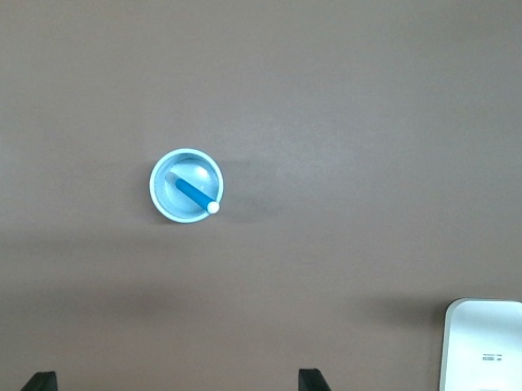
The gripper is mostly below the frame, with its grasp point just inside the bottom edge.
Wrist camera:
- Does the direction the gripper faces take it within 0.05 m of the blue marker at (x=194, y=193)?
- no
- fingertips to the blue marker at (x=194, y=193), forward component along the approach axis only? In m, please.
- 0.362 m along the approach axis.
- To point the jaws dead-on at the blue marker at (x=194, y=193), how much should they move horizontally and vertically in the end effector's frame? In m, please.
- It's 0.001 m to the right and 0.064 m up in the gripper's frame.
